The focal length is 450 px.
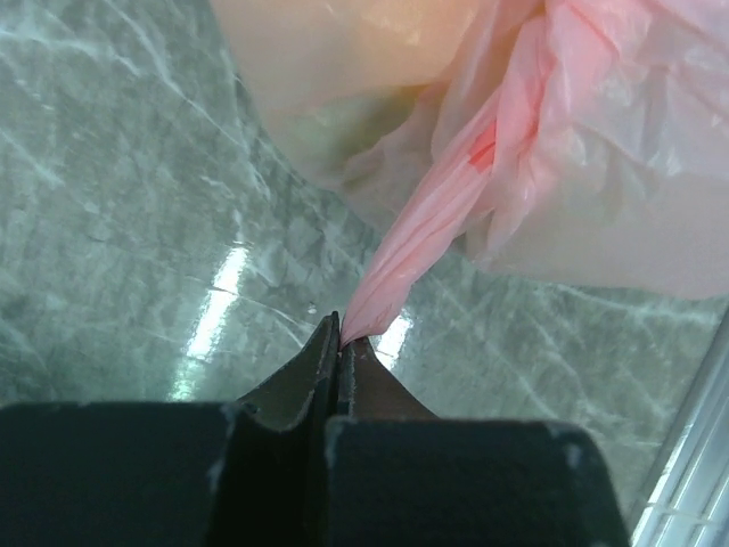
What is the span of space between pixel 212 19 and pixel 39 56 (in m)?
0.087

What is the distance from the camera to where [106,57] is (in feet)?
0.738

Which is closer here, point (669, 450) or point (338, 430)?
point (338, 430)

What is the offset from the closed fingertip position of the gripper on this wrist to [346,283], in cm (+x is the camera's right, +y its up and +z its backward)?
(-0.3, 1.4, -10.7)

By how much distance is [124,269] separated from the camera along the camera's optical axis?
0.781 feet

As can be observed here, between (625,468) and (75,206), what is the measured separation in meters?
0.374

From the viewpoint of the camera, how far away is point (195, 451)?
1.25 inches

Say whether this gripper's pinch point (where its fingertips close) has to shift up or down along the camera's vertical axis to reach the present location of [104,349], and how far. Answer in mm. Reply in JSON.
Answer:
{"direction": "down", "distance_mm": 22}

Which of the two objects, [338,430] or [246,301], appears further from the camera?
[246,301]

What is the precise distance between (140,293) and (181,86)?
11.2cm

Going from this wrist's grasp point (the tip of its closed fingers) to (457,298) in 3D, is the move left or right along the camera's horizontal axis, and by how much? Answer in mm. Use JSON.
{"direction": "right", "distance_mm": 62}

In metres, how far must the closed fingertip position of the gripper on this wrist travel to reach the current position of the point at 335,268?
0.108

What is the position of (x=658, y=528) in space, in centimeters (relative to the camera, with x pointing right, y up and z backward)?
(20.6, -17.5, -30.6)

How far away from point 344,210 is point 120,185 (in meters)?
0.119

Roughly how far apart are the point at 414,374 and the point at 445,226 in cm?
15.5

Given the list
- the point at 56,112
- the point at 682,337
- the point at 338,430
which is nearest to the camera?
the point at 338,430

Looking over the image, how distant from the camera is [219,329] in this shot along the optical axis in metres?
0.249

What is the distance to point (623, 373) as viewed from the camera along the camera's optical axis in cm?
28.9

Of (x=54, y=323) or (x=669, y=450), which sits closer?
(x=54, y=323)

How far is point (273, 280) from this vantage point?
0.820 feet

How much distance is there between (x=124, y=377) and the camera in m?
0.244

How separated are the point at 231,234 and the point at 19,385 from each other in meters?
0.139

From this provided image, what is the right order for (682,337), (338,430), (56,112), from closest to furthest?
(338,430)
(56,112)
(682,337)

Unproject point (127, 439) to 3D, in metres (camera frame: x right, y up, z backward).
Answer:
(-0.017, -0.012, -0.032)

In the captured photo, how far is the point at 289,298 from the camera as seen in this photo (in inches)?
9.93

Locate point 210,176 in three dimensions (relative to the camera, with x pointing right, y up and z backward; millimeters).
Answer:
(-82, 54, -239)

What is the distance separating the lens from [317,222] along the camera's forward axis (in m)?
0.250
